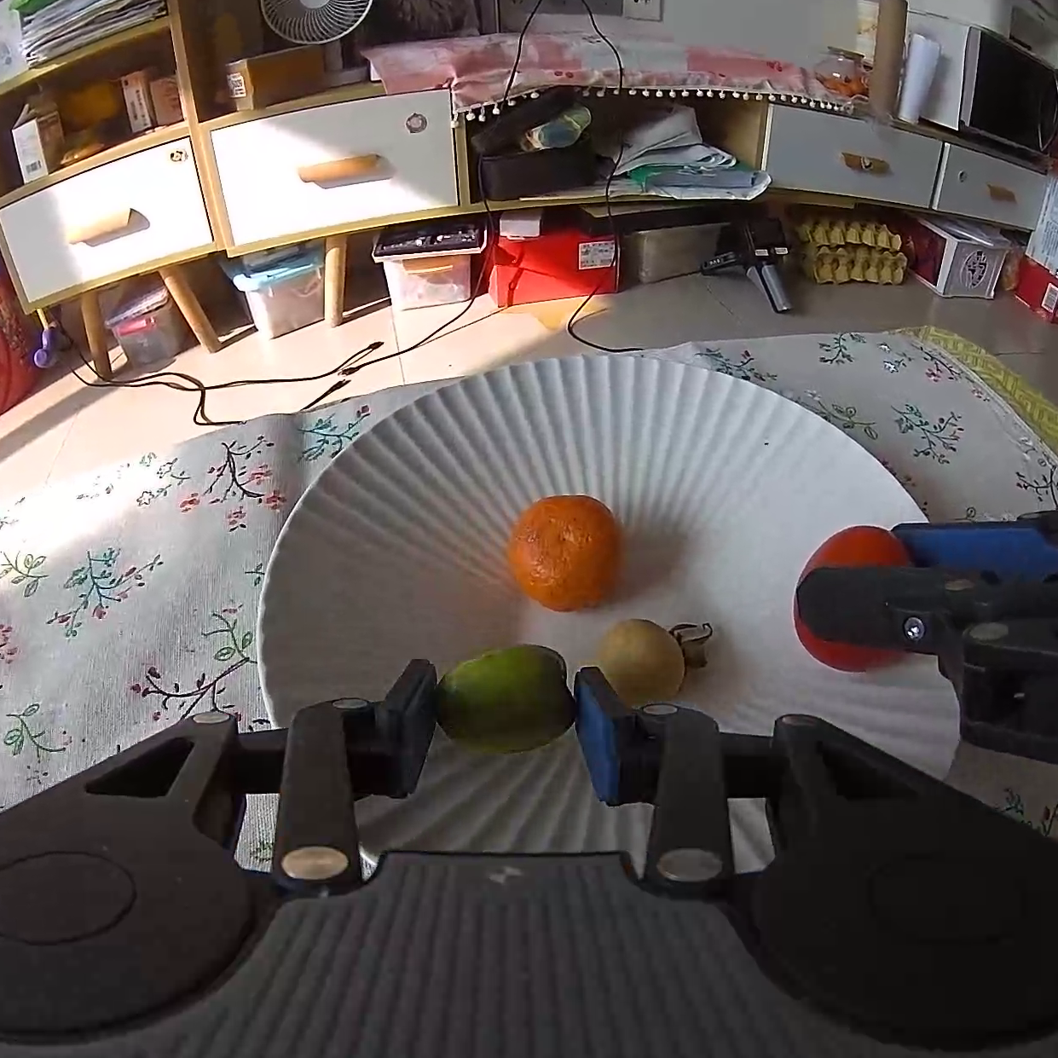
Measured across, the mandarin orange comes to 3.6 cm.
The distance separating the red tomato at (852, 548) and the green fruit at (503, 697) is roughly 9.6 cm.
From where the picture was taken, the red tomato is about 14.7 cm away.
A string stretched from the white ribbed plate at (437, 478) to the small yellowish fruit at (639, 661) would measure 9.6 cm.
